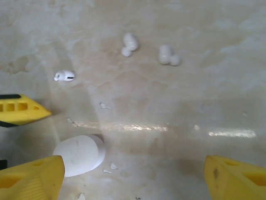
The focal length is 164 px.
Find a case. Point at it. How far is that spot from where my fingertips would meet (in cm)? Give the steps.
Where the fingertips would meet: pixel (134, 163), depth ~ 9.3 cm
Case: pixel (79, 154), depth ~ 17.4 cm
Ahead = object depth - fingertip depth = 17.4 - 9.3 = 8.1 cm
Right of the fingertips ~ -5.8 cm
Down from the fingertips ~ 2.1 cm
Total distance = sqrt(ahead**2 + right**2 + down**2) = sqrt(8.1**2 + (-5.8)**2 + 2.1**2) = 10.2 cm
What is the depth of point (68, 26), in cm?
23.6
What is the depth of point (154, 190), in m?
0.174
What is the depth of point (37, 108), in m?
0.198
